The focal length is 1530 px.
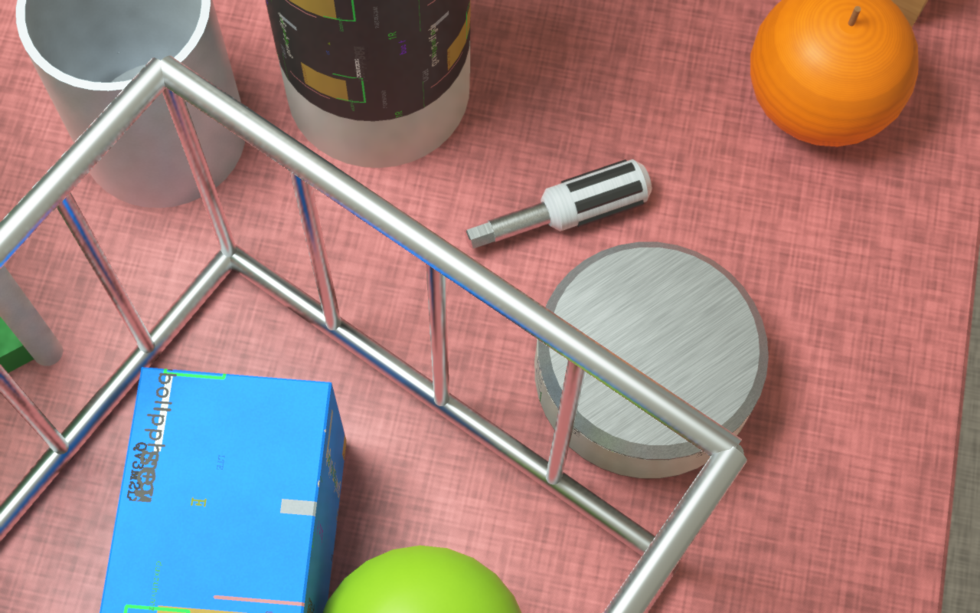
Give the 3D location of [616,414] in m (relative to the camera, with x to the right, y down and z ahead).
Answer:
(0.045, 0.039, 0.547)

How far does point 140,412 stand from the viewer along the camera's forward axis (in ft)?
1.664

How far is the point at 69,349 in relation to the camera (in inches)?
23.22

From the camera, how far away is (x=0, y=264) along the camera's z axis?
44.0 cm

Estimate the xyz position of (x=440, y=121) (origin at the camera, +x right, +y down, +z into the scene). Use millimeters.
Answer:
(-20, -73, 606)

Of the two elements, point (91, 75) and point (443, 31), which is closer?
point (443, 31)

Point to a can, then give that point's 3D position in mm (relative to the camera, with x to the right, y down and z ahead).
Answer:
(666, 339), at (65, 12, 558)

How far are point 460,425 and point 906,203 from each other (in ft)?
0.671

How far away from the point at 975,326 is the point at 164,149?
3.336 ft

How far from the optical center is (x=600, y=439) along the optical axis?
21.51 inches

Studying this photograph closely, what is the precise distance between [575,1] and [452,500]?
224 millimetres

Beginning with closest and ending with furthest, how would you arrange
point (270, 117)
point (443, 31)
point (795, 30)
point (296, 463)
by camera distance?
1. point (296, 463)
2. point (443, 31)
3. point (795, 30)
4. point (270, 117)

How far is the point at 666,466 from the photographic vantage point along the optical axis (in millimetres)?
555

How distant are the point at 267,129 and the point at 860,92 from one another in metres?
0.243

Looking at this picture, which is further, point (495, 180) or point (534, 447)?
point (495, 180)

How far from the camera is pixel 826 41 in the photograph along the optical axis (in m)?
0.577

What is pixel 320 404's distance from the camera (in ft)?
1.670

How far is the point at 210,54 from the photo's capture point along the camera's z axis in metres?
0.546
